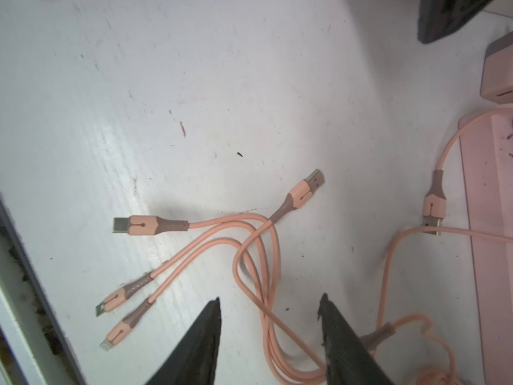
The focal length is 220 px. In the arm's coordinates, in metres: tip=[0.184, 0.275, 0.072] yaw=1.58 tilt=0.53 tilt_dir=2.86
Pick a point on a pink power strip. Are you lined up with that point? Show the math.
Pink power strip: at (506, 193)
Spot straight below the gripper: (254, 269)
Gap right in the picture ≈ 0.183 m
Gap up in the picture ≈ 0.053 m
Picture right, in the arm's axes = (cos(yaw), sin(yaw)) = (cos(1.58), sin(1.58)) = (-0.009, 1.000)
Picture up, in the arm's axes = (-sin(yaw), cos(yaw)) = (-1.000, -0.009)
Move = gap right × picture right + gap up × picture up = 0.183 × (-0.009, 1.000) + 0.053 × (-1.000, -0.009) = (-0.055, 0.183) m
Goal = tip + move = (0.184, 0.275) + (-0.055, 0.183) = (0.129, 0.458) m
Distance to move = √((-0.055)² + 0.183²) = 0.191 m
Lined up (within 0.02 m)? 0.191 ≥ 0.02, so no
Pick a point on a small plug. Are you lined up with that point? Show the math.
Small plug: at (138, 225)
Spot straight below the gripper: (254, 269)
Gap right in the picture ≈ -0.071 m
Gap up in the picture ≈ 0.032 m
Picture right, in the arm's axes = (cos(yaw), sin(yaw)) = (cos(1.58), sin(1.58)) = (-0.009, 1.000)
Picture up, in the arm's axes = (-sin(yaw), cos(yaw)) = (-1.000, -0.009)
Move = gap right × picture right + gap up × picture up = -0.071 × (-0.009, 1.000) + 0.032 × (-1.000, -0.009) = (-0.031, -0.071) m
Goal = tip + move = (0.184, 0.275) + (-0.031, -0.071) = (0.153, 0.204) m
Distance to move = √((-0.031)² + (-0.071)²) = 0.077 m
Lined up (within 0.02 m)? 0.077 ≥ 0.02, so no
